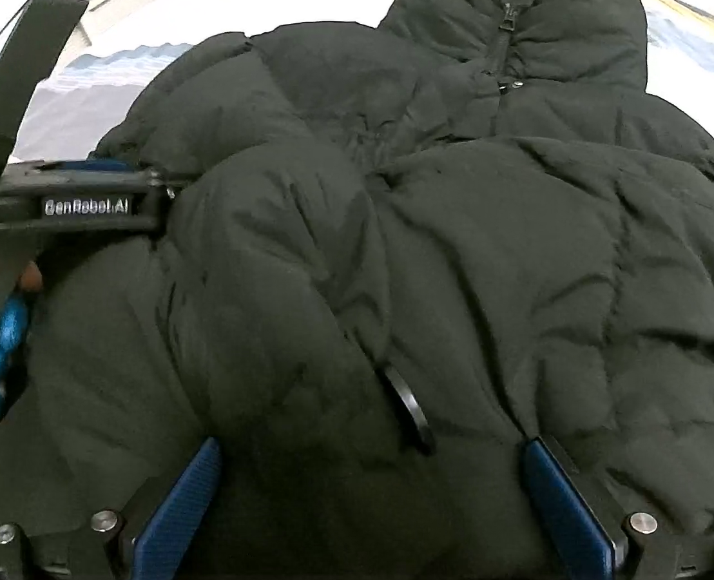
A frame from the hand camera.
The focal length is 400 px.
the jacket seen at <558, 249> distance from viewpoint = 11.9 cm
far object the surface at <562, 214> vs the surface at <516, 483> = the surface at <562, 214>
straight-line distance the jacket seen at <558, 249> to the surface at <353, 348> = 7.4 cm
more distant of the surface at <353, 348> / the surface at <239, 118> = the surface at <239, 118>
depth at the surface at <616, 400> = 9.7 cm
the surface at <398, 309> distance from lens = 11.8 cm
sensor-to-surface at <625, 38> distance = 24.0 cm
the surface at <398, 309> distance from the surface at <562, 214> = 6.8 cm
